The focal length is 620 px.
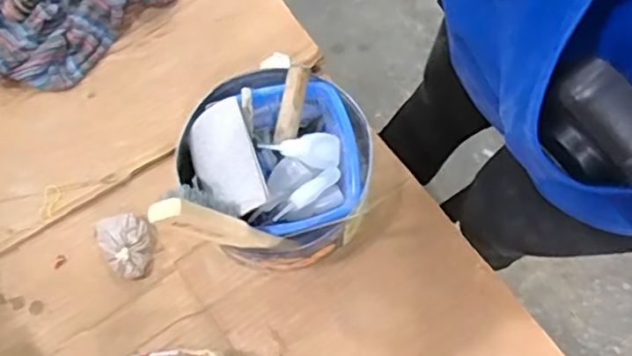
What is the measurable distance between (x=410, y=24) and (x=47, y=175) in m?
1.03

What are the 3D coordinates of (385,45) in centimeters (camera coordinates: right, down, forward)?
(16.6, -31.4, 147.4)

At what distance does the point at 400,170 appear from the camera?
26.49 inches

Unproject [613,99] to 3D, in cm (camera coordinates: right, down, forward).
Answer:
(10.2, -2.7, 21.4)

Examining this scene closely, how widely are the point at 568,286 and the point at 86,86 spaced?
3.322 ft

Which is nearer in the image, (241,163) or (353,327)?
(241,163)

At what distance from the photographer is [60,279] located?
64.0 centimetres

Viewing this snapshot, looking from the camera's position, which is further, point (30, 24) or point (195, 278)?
point (30, 24)

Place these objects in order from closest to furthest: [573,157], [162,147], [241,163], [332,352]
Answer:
1. [573,157]
2. [241,163]
3. [332,352]
4. [162,147]

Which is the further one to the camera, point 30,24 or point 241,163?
point 30,24

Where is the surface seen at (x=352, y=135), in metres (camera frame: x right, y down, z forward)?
(0.036, -0.042, 0.614)

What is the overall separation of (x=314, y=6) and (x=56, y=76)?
866mm

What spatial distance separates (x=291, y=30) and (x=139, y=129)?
0.669 feet

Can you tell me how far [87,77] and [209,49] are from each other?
0.469 ft

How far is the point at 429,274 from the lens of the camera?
63.7 centimetres

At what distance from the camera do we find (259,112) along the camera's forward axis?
0.66 metres

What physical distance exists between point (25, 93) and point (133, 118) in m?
0.13

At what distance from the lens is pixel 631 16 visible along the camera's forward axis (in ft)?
0.74

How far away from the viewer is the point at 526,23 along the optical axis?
0.883ft

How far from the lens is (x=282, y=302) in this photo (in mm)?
626

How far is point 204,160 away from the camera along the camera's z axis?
1.913 feet

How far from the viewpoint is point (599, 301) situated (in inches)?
50.15

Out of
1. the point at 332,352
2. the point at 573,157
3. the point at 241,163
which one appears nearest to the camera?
the point at 573,157
